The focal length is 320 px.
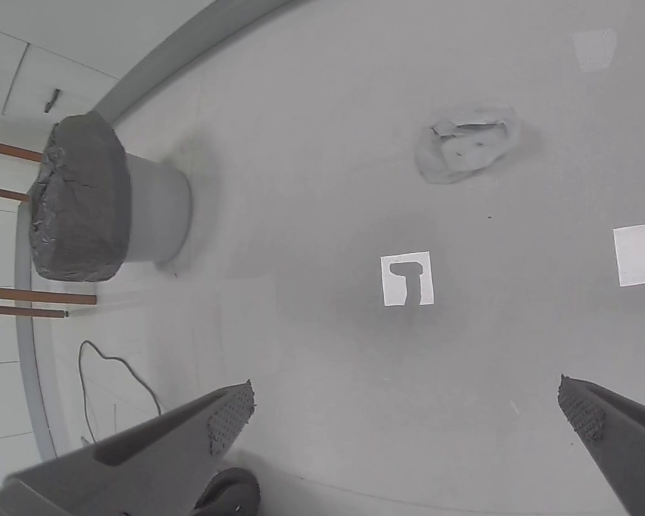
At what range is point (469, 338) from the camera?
1.014 feet

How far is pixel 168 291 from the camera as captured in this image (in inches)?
24.86

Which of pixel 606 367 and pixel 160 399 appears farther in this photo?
pixel 160 399

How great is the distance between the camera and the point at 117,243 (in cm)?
45.9

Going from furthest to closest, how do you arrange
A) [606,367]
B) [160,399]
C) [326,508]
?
[160,399], [326,508], [606,367]

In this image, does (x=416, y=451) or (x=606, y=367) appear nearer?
(x=606, y=367)

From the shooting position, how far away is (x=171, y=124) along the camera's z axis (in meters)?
0.67

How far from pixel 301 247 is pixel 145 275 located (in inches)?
17.63

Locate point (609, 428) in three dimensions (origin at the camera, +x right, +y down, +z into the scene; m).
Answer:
(0.069, 0.046, 0.055)

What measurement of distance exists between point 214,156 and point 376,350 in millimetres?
430

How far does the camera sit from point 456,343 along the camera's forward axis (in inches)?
12.49

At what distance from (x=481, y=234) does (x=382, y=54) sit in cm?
27.6

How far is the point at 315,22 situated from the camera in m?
0.45

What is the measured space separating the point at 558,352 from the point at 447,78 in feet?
1.09

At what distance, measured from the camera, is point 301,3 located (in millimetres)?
472

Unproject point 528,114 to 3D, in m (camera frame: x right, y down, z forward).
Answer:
(0.213, -0.153, 0.271)

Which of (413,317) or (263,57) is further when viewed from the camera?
(263,57)

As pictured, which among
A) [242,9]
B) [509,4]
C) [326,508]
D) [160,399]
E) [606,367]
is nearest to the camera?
[606,367]

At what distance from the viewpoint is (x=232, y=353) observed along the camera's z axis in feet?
1.70

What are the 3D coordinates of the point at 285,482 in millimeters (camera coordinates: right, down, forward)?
(-73, 349, 460)

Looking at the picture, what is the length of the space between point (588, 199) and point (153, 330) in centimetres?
77.9

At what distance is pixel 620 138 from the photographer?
21.5 cm

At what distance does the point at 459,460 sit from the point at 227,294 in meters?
0.40
